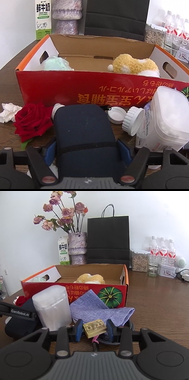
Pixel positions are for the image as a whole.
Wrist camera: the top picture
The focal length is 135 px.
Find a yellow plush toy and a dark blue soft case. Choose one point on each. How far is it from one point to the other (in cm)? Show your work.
Yellow plush toy: at (135, 66), depth ≈ 24.8 cm
Dark blue soft case: at (84, 127), depth ≈ 14.3 cm
Offset in the image plane ≈ 14.1 cm
Depth offset = 24.8 − 14.3 = 10.5 cm
Distance = √(offset in the image plane² + depth offset²) = √(14.1² + 10.5²) = 17.6 cm
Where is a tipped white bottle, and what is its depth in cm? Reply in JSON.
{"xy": [169, 118], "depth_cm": 10.2}
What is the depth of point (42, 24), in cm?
48.5
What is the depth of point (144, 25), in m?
0.455
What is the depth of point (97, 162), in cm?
11.6
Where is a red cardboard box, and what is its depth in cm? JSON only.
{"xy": [71, 87], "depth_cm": 17.8}
